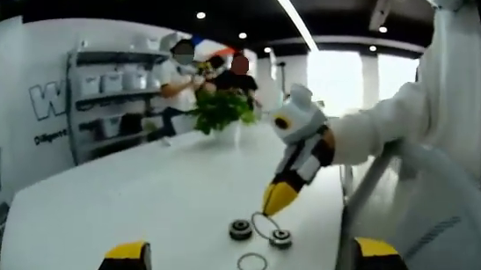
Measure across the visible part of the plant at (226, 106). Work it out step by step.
Physical size: about 27.8 cm
Endpoints: (194, 115), (246, 102)
Apparent size = sqrt((246 - 194)^2 + (115 - 102)^2) = 54 px
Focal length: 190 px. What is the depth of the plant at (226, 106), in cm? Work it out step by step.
Depth = focal length * physical size / apparent size = 190 * 27.8 / 54 = 97.8 cm
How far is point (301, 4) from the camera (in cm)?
263.3
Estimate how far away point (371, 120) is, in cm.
28.1
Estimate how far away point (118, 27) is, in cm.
177.5
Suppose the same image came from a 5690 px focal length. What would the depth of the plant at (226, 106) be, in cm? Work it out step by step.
Depth = focal length * physical size / apparent size = 5690 * 27.8 / 54 = 2929.3 cm
